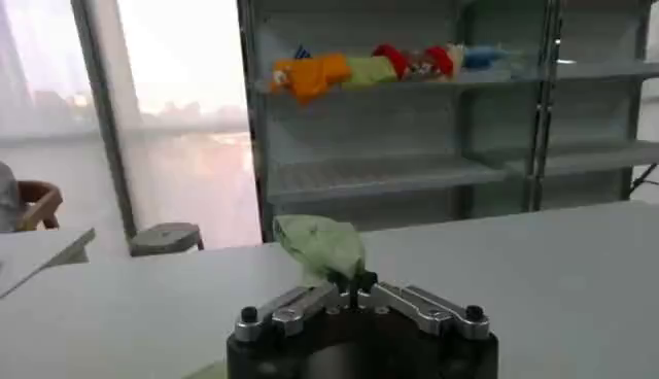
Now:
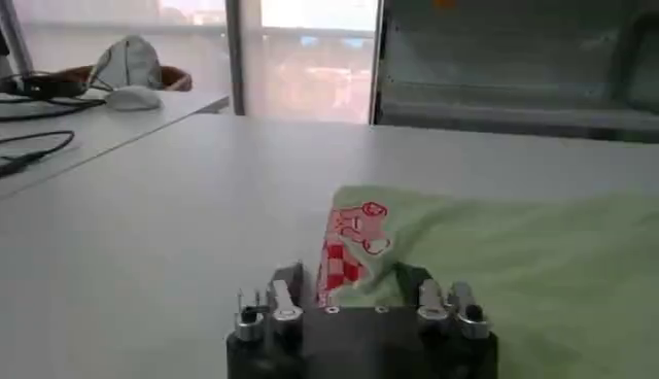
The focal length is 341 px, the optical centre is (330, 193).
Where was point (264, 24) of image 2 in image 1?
[143, 124]
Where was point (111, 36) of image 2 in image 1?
out of view
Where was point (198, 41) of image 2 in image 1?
[68, 149]
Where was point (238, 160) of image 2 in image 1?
[84, 340]
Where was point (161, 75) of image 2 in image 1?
[19, 194]
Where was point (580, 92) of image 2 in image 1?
[437, 152]
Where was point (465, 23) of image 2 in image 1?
[332, 108]
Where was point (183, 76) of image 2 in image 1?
[49, 192]
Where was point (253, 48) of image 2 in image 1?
[134, 149]
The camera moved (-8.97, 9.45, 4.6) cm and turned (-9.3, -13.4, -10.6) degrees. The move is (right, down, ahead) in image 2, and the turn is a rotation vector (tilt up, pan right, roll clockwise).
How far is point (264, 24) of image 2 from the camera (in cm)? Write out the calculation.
Same point in image 1: (143, 124)
Lens distortion: small
With the camera's turn undone = (143, 124) rotated by (9.3, 13.4, 10.6) degrees = (249, 48)
Disparity in y = 48 - 24 = 24 px
Pixels from centre = 48 - 193 = -145 px
Depth = (focal length × move down - pixels from centre × move ahead) / disparity = (341 × 9.45 - (-145) × 4.6) / 24 = (3222.45 - (-667)) / 24 = 3889.45 / 24 = 162.1 cm
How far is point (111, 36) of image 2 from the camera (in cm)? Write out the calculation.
Same point in image 1: out of view, so can't triangulate
Depth ≈ 172.1 cm
